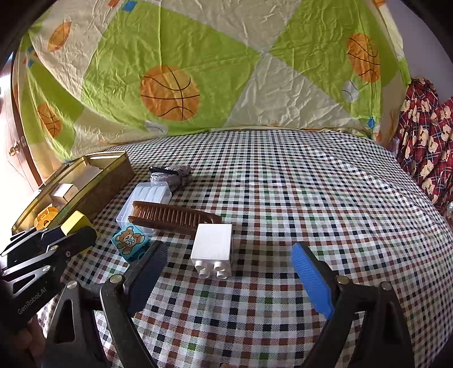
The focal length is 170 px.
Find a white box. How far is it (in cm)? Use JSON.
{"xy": [211, 256], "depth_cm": 13.0}
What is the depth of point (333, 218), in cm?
18.6
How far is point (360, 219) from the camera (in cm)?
17.7
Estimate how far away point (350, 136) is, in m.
0.37
